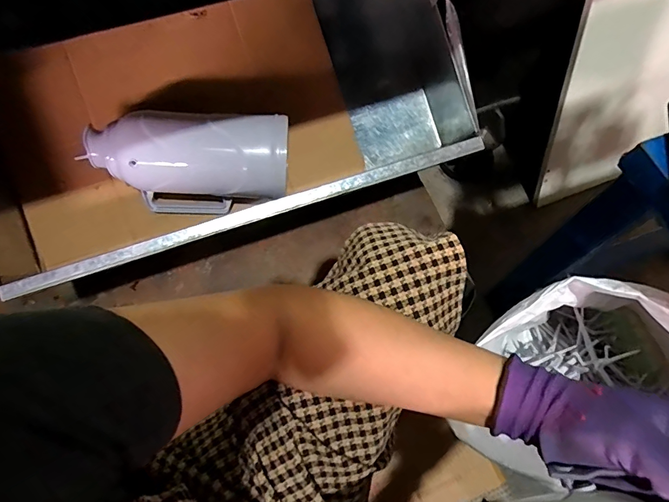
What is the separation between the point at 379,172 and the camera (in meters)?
0.75

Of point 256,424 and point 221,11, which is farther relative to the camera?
point 221,11

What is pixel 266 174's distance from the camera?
2.500ft

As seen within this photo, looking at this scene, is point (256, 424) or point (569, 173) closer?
point (256, 424)

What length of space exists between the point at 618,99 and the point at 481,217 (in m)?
0.42

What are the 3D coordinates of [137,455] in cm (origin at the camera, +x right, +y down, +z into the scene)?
(-10.5, 10.9, 22.0)

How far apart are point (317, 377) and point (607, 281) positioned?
43.3cm

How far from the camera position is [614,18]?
0.84 meters

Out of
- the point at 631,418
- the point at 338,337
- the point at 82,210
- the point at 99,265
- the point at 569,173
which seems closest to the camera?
the point at 631,418

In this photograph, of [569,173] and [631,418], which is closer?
[631,418]

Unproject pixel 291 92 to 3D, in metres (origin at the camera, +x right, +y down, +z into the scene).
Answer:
(-0.095, -0.349, 0.912)

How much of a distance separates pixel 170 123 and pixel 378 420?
604 mm

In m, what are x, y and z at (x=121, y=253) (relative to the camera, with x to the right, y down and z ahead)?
(-0.352, 0.004, 0.685)

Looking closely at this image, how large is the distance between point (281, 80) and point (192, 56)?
21.6cm

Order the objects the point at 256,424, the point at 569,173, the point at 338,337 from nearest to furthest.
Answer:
the point at 338,337
the point at 256,424
the point at 569,173

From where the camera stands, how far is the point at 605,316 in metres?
0.85

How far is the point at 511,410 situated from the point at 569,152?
102.5 cm

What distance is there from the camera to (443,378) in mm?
324

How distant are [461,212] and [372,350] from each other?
36.08 inches

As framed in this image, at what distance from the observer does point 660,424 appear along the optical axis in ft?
0.85

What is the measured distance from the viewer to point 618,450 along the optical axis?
0.810 ft

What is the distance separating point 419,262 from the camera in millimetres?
412

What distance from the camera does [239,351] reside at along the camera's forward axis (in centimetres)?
29.9
